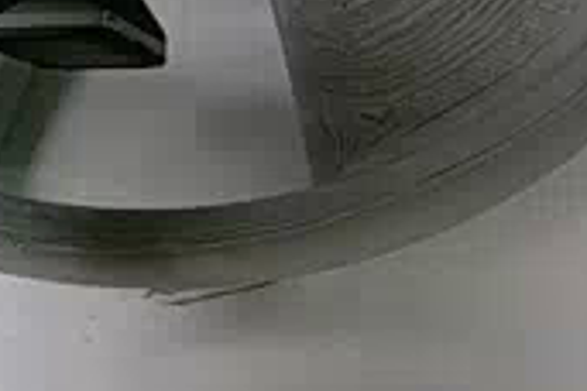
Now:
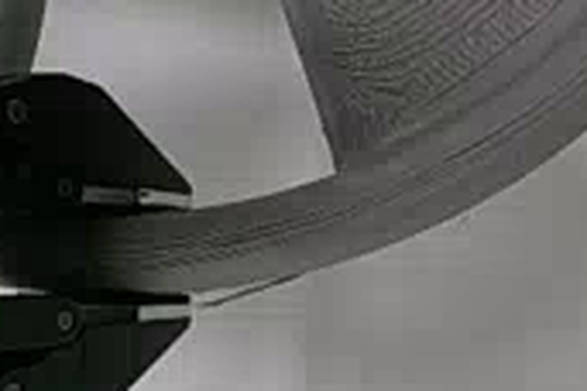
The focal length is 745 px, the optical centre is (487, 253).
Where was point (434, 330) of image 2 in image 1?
out of view
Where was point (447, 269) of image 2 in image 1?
out of view
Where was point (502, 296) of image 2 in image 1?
out of view
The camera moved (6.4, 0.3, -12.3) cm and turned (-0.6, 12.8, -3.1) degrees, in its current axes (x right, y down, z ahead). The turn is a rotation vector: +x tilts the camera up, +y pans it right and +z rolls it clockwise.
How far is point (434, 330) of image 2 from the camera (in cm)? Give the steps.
Match in image 1: out of view, so can't triangulate
Depth by eye ≈ 33.4 cm
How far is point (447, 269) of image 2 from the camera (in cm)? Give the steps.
Match in image 1: out of view, so can't triangulate
Depth by eye ≈ 33.7 cm
